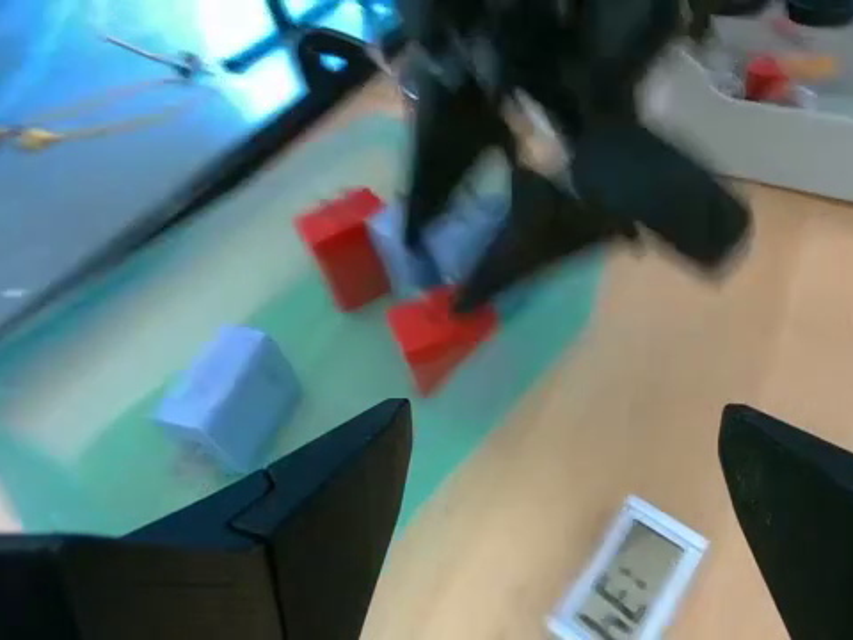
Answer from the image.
With the camera's rightward direction counted as positive, is the sideways correction the gripper needs to line up with the pale blue block at (x=230, y=402) positive or negative?

Negative

Placing a thin print of this photo face down on a lightbox and looking down through the paper, which side would the translucent green plastic tray at (x=48, y=406) appear on: right or left?

Right

